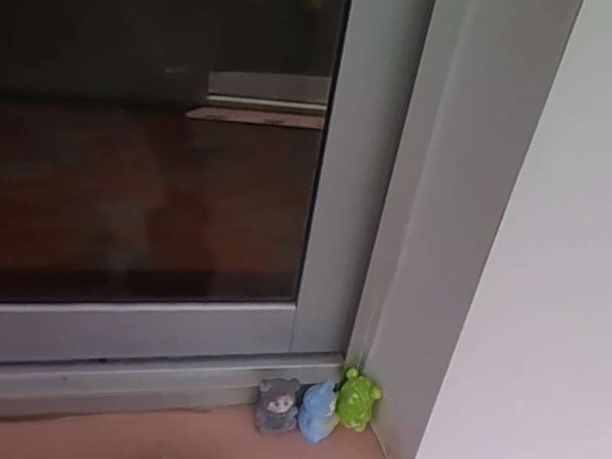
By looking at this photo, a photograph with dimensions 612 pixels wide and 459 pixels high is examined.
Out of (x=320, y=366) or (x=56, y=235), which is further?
(x=56, y=235)

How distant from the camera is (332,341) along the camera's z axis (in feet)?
1.839

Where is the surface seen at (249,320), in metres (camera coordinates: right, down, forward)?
(-0.055, 0.089, 0.525)

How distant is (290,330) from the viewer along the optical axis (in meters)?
0.542

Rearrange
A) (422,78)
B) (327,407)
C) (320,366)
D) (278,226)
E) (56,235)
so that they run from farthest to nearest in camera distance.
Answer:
(278,226), (56,235), (320,366), (327,407), (422,78)

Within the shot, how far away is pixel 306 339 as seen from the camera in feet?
1.809

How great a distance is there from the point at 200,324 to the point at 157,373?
60mm

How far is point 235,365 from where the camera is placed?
53.5 cm

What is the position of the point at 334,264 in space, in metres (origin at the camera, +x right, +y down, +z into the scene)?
(0.028, 0.033, 0.520)

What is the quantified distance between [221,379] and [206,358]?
0.028m

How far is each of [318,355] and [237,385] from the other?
0.095 m

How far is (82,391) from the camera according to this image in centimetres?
48.0

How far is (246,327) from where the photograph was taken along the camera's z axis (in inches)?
20.82

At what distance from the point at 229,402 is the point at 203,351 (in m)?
0.056

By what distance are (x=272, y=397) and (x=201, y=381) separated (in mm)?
76

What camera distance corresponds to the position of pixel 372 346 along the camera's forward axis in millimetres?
523

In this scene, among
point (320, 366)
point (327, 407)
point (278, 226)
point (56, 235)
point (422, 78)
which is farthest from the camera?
point (278, 226)

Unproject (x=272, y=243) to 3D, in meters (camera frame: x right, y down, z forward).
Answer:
(-0.113, 0.047, 1.843)

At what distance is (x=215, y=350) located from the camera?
53.5cm

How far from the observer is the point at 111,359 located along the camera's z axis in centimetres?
51.6

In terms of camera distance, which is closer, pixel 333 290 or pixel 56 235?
pixel 333 290

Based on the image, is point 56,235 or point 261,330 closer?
point 261,330

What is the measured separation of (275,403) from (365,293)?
0.129 metres
